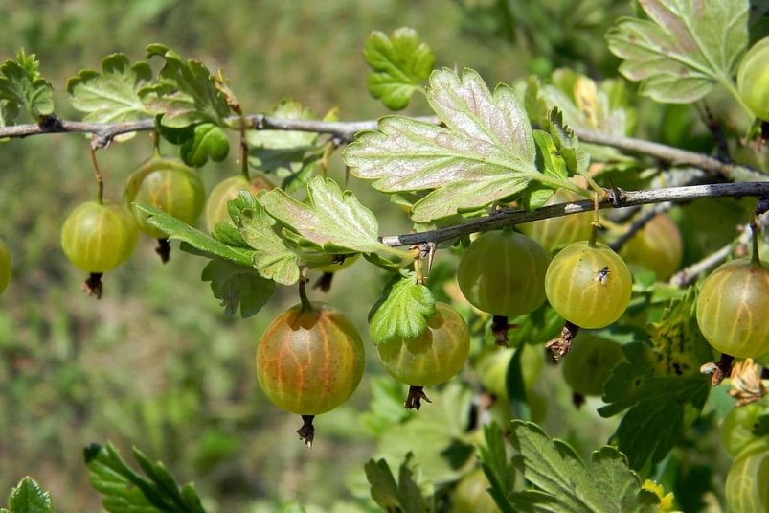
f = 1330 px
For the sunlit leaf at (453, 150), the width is 0.03 m.
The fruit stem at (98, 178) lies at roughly 0.23 m from the camera.
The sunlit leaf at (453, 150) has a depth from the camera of 0.19 m.
